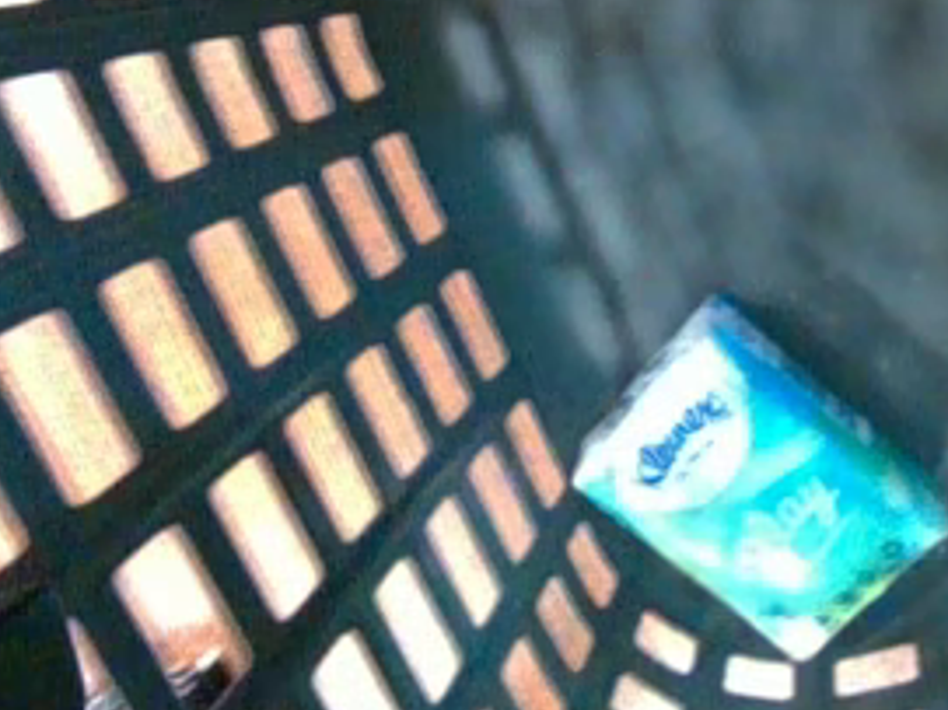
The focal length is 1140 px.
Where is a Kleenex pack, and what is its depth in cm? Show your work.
Position in the image: (739, 466)
Endpoints: (639, 382), (880, 590)
Size in pixels = sqrt((880 - 639)^2 + (590 - 382)^2) = 318 px
Actual size: about 7.4 cm
Distance from the camera = focal length * actual size / size in pixels = 1140 * 7.4 / 318 = 26.5 cm
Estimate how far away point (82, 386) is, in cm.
15.9
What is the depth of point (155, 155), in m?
0.19
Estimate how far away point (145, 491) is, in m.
0.16
